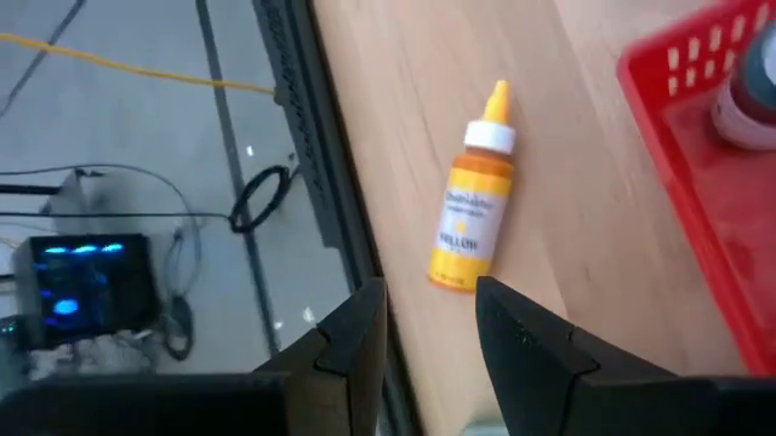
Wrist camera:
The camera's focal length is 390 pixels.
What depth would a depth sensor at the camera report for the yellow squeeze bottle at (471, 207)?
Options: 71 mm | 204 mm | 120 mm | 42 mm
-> 204 mm
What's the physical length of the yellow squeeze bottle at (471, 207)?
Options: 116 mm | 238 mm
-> 116 mm
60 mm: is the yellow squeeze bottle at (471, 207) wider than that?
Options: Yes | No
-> No
